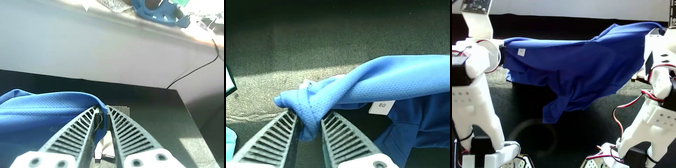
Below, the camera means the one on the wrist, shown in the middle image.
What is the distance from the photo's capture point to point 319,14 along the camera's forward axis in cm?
42.3

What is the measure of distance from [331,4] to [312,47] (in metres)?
0.12

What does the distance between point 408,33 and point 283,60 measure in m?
0.26

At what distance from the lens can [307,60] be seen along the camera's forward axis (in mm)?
388

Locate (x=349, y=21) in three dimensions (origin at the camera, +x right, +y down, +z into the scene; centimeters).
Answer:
(2.5, -13.5, 41.3)

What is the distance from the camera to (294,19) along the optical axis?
42.1cm

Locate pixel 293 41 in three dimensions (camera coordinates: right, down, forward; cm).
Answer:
(-9.5, -9.1, 40.3)

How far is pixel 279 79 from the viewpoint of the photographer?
1.226 feet

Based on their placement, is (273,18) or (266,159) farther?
(273,18)

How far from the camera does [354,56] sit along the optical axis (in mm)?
386

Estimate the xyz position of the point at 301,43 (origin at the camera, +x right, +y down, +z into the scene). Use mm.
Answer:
(-78, -86, 401)

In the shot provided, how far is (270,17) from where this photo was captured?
0.42 meters

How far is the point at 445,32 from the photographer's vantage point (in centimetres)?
39.3

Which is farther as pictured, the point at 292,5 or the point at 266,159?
the point at 292,5

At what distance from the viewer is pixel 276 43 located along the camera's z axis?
40.3 cm

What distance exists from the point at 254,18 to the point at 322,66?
0.20 meters

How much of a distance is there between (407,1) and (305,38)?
23.7 centimetres

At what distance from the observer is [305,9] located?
1.404ft

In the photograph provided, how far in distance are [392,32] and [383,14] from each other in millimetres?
49

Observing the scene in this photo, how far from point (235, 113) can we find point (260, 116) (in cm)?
4.8
